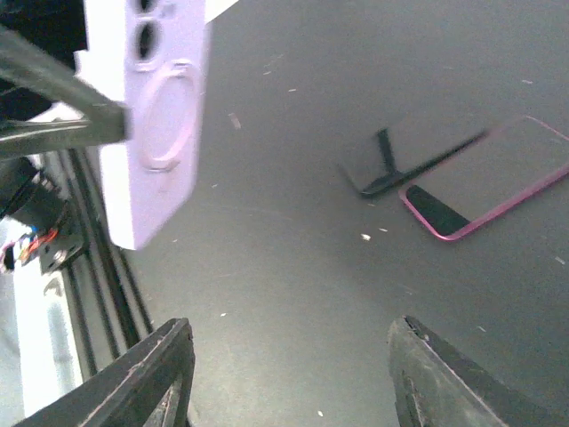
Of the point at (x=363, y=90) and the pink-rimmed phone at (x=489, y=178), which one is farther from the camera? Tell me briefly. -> The point at (x=363, y=90) is farther.
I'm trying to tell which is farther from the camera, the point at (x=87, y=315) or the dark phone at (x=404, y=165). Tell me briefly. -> I think the point at (x=87, y=315).
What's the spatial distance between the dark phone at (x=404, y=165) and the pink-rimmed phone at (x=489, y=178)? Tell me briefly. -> Best guess: 7.8cm.
